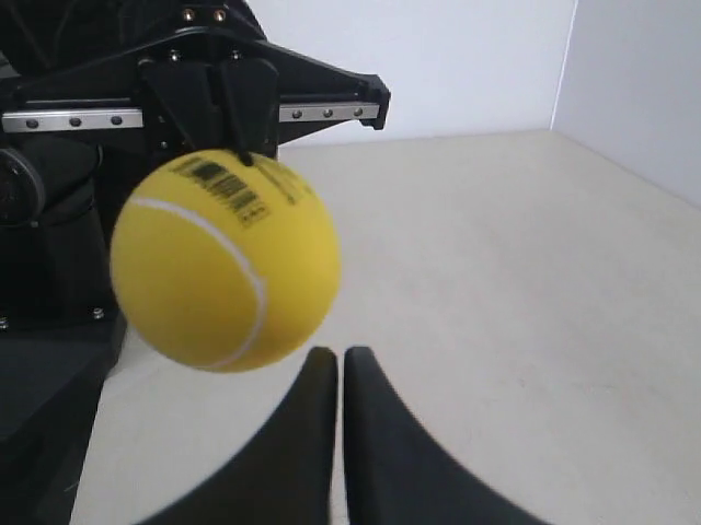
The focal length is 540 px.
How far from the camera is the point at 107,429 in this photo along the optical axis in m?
0.380

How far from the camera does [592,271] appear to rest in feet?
1.867

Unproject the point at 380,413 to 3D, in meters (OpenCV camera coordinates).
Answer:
(0.005, 0.028, 0.087)

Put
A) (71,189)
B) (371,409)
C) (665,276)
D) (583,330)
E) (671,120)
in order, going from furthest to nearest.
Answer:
(671,120), (665,276), (583,330), (71,189), (371,409)

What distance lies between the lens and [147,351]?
17.80 inches

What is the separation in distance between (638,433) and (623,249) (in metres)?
0.286

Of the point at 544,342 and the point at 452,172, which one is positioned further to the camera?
the point at 452,172

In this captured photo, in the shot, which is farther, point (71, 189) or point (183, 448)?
point (71, 189)

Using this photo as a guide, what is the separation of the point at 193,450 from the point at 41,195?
20.4 centimetres

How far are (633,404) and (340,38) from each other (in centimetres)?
65.1

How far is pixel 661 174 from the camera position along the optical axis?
2.517 feet

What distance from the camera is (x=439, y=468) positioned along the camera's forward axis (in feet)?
0.237

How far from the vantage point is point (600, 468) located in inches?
13.87

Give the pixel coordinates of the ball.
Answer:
(226, 264)

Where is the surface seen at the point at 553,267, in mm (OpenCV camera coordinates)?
(218, 29, 577)

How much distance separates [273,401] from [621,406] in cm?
25.7

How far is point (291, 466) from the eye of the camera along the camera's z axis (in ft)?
0.234

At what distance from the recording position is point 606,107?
0.859 metres
